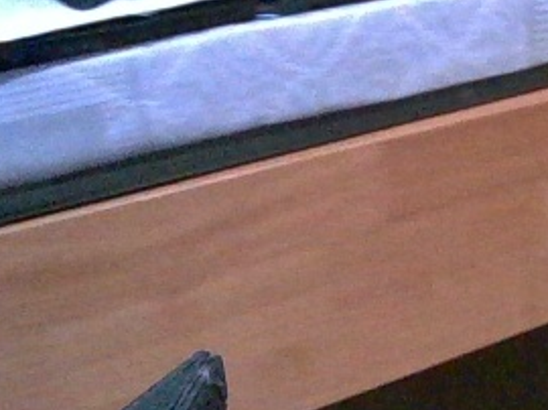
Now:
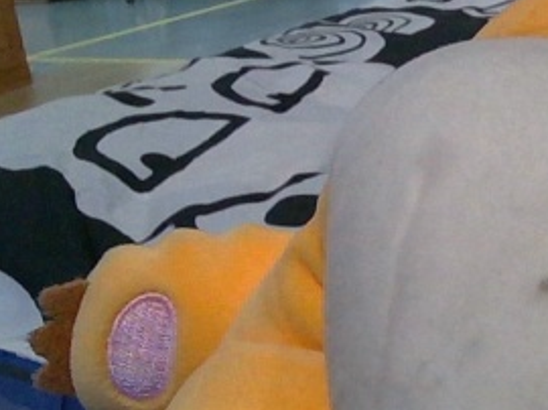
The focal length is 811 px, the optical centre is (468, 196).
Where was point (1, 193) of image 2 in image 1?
out of view
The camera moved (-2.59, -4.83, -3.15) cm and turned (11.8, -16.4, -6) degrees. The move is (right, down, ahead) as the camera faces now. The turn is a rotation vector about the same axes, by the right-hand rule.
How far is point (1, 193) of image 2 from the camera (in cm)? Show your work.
Same point in image 1: out of view, so can't triangulate
Depth ~ 38.9 cm
